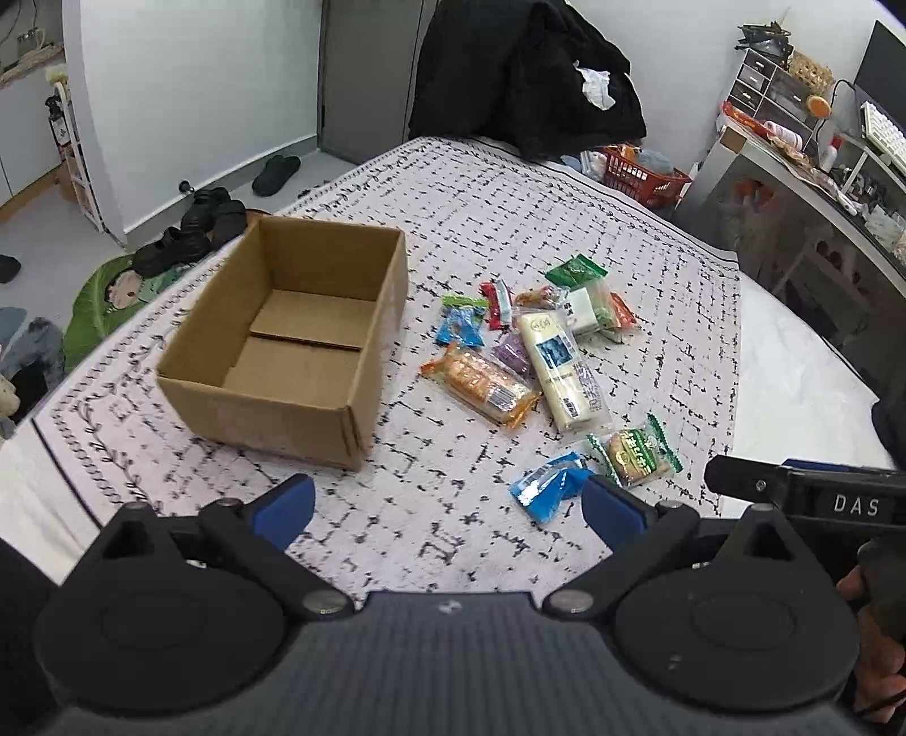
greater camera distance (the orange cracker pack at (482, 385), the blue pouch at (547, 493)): orange cracker pack
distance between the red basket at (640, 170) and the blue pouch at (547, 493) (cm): 63
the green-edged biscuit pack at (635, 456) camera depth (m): 0.33
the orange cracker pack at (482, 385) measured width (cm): 4
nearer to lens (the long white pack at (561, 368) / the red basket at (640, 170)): long white pack
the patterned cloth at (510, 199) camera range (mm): 593
